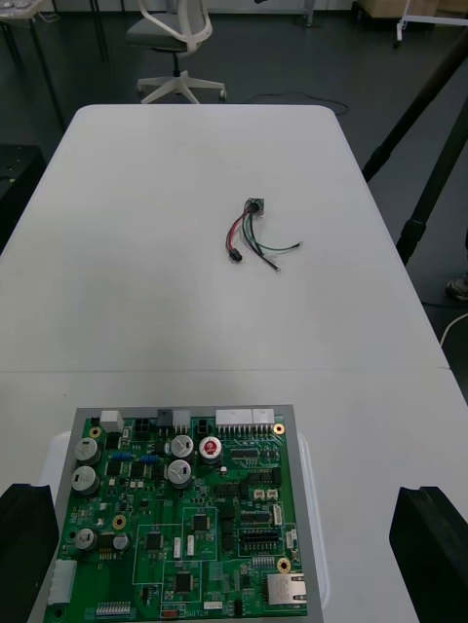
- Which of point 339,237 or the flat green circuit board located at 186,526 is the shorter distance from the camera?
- the flat green circuit board located at 186,526
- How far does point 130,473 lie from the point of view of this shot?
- 30.5 cm
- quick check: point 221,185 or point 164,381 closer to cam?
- point 164,381
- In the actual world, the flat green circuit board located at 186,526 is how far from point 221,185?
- 70.1 cm
